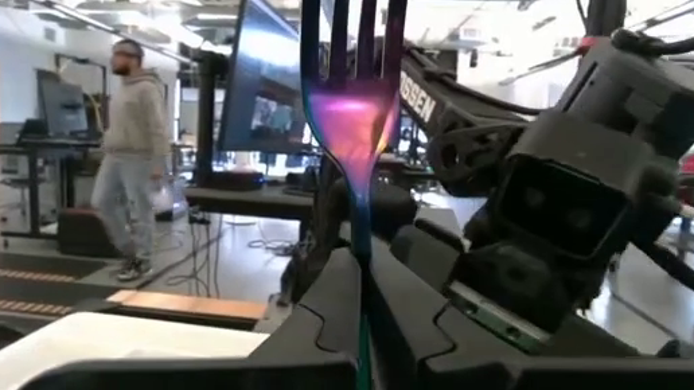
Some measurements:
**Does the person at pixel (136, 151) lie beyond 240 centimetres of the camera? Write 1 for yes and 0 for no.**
1

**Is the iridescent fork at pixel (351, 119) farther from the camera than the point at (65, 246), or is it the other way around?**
The point at (65, 246) is further.

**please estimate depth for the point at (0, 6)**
477.7 centimetres.

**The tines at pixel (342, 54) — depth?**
Somewhere near 9.8 centimetres.

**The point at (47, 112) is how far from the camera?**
Roughly 344.3 centimetres from the viewpoint.

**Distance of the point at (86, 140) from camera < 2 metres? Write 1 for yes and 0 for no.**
0

